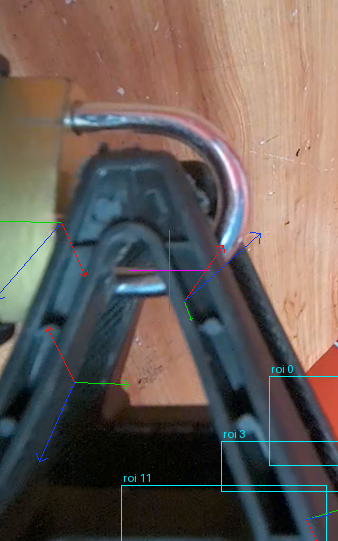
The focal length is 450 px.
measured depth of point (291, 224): 40 cm
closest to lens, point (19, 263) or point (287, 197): Point (19, 263)
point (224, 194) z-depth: 9 cm
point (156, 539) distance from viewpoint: 8 cm
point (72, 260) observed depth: 9 cm
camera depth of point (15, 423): 8 cm
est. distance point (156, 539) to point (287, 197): 32 cm
